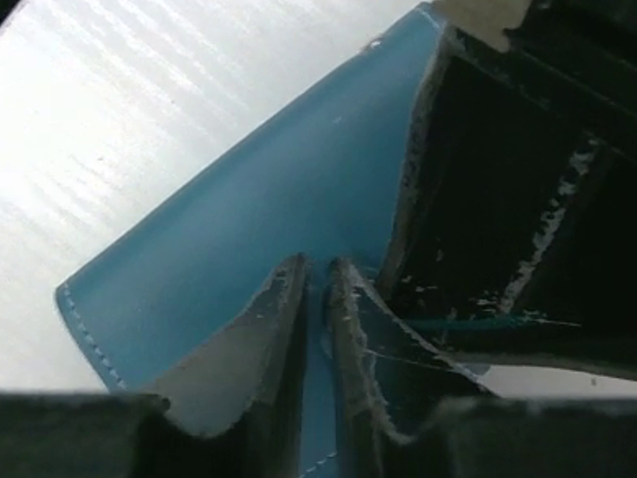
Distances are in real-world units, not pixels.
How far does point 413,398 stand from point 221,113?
0.102 m

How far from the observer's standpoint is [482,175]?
0.113 m

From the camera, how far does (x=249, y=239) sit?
0.504ft

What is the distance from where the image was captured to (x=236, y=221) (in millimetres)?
154

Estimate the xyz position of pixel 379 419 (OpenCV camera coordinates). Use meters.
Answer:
(0.006, 0.019, 0.074)

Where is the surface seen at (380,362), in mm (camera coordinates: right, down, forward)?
(8, 15, 91)

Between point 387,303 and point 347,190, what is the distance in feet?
0.145

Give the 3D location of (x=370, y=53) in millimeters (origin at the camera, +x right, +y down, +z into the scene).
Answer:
(12, -41, 155)

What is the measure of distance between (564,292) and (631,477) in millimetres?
88

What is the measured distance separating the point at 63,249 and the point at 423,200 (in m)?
0.088

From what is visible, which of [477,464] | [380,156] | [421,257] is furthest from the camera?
[380,156]

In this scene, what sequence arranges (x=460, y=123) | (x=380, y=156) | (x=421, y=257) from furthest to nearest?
(x=380, y=156) → (x=421, y=257) → (x=460, y=123)

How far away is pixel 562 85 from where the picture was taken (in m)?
0.085

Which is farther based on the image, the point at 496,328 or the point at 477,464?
the point at 496,328

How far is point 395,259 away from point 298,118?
4.0cm

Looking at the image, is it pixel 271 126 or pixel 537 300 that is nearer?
pixel 537 300

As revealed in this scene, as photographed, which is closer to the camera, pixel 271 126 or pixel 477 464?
pixel 477 464

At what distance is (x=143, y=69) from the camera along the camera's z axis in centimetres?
16.0

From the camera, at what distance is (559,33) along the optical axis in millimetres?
82

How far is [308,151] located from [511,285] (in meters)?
0.054

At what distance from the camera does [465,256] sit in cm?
12.5

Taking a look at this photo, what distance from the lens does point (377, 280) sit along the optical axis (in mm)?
142

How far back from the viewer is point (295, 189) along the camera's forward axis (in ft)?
0.502
